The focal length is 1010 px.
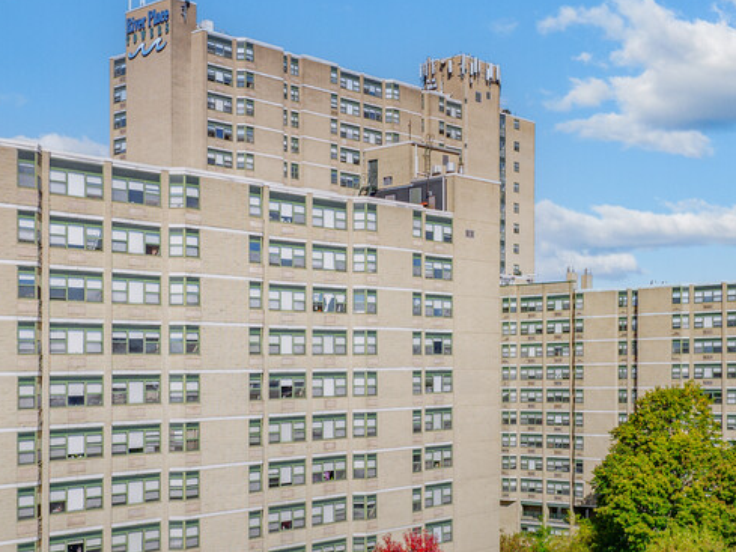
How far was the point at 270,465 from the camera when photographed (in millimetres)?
56307

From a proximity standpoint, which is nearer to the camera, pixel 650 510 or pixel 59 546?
pixel 59 546

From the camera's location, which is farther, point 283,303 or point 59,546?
point 283,303

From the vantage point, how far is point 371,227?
6216cm

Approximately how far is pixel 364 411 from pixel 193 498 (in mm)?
12935

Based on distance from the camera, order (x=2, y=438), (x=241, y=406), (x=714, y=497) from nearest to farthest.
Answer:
1. (x=2, y=438)
2. (x=241, y=406)
3. (x=714, y=497)

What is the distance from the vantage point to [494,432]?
2707 inches

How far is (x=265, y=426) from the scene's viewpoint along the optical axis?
5630 centimetres

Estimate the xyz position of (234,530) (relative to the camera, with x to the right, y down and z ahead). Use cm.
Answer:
(-724, 1381, 5406)

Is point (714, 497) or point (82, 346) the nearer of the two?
point (82, 346)

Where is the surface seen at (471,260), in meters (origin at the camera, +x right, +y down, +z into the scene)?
(7.04, -0.96, 67.85)

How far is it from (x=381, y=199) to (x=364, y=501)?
768 inches

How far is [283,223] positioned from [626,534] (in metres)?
36.4

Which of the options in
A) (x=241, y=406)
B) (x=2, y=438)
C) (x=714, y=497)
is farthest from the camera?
(x=714, y=497)

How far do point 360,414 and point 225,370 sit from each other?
10.4m

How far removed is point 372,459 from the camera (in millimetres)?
61442

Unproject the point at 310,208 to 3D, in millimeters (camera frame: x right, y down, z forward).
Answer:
(-3311, -3904, 59239)

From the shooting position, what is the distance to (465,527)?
216 ft

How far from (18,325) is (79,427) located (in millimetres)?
5759

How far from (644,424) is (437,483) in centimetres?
2237

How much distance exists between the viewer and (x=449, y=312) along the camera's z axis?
66655 mm

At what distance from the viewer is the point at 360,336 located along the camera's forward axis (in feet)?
202

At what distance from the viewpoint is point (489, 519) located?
6746 cm
